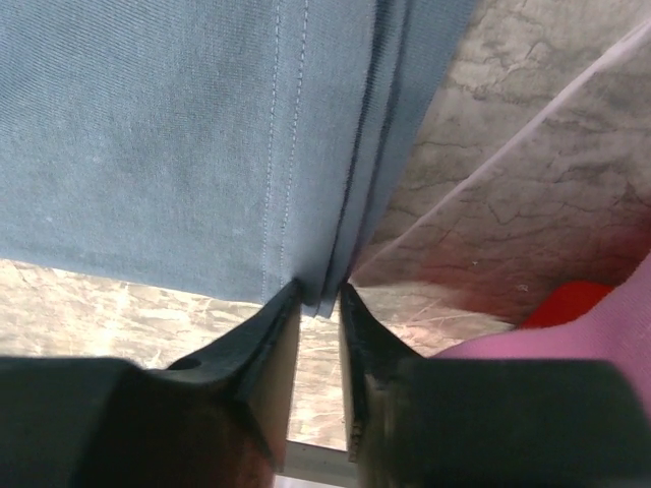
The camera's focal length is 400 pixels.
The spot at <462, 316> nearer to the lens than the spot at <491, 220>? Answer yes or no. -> No
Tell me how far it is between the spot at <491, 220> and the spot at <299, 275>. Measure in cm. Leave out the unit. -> 6.8
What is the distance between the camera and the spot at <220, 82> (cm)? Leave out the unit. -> 9.5
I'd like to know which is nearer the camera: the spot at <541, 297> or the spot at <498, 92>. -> spot at <498, 92>
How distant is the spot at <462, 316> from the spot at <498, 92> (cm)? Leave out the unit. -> 9.6
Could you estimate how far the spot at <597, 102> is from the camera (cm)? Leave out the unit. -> 8.9
